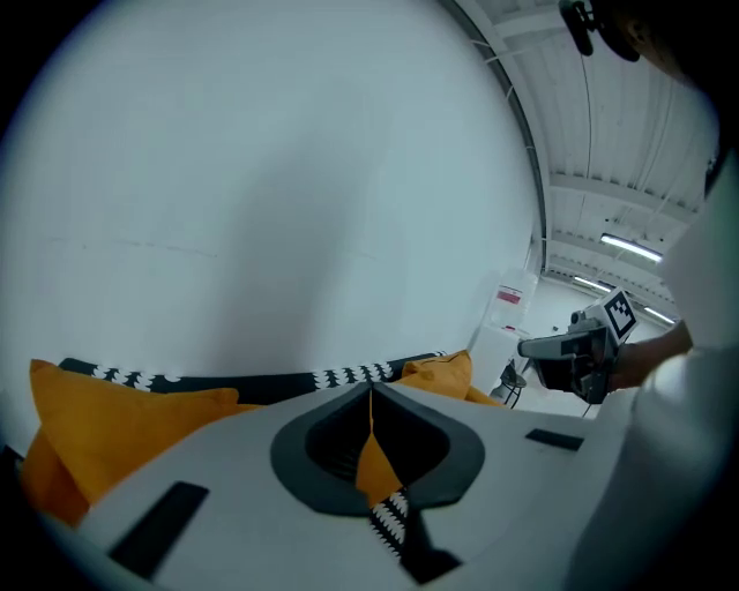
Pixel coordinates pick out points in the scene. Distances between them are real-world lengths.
Euclidean the point at (438, 195)–the point at (303, 337):
65.8 centimeters.
camera range to the point at (281, 304):
38.4 centimeters.
spatial distance the point at (281, 304) to the point at (394, 379):
49.2 centimeters.
distance camera to the point at (438, 195):
56.2 centimeters.
depth at the point at (394, 379):
62.7 centimeters.
the point at (409, 191) depth value:
48.5 centimeters.
lens-to-point at (303, 337) distance:
44.3 centimeters.
